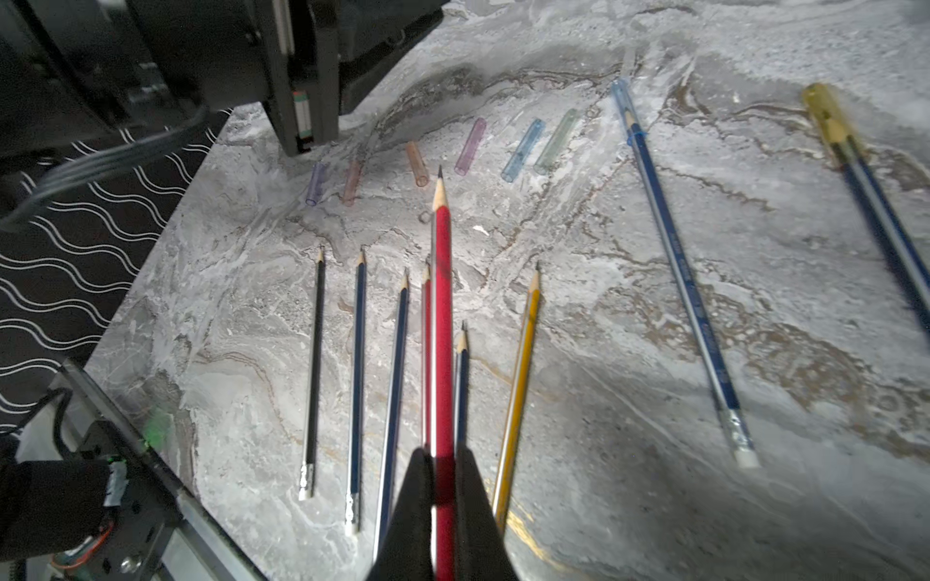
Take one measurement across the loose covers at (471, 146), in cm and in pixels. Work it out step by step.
Actual span ≈ 5.0 cm
Edges: (459, 174), (483, 119)
Apparent span = sqrt((483 - 459)^2 + (174 - 119)^2) = 60 px
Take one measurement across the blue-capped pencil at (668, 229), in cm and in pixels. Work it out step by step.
Actual span ≈ 21.6 cm
Edges: (618, 80), (748, 468)
Apparent span = sqrt((748 - 618)^2 + (468 - 80)^2) = 409 px
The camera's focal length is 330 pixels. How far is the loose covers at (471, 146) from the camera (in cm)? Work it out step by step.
Distance = focal length * actual span / apparent span = 330 * 5.0 / 60 = 27.5 cm
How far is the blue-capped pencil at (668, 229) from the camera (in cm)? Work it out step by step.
Distance = focal length * actual span / apparent span = 330 * 21.6 / 409 = 17.4 cm
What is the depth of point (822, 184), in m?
0.154
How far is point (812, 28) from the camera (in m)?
0.182
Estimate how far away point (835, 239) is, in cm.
14.5
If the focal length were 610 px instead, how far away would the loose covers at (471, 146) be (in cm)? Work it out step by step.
Distance = focal length * actual span / apparent span = 610 * 5.0 / 60 = 50.8 cm
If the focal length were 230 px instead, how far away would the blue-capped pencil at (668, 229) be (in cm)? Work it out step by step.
Distance = focal length * actual span / apparent span = 230 * 21.6 / 409 = 12.1 cm
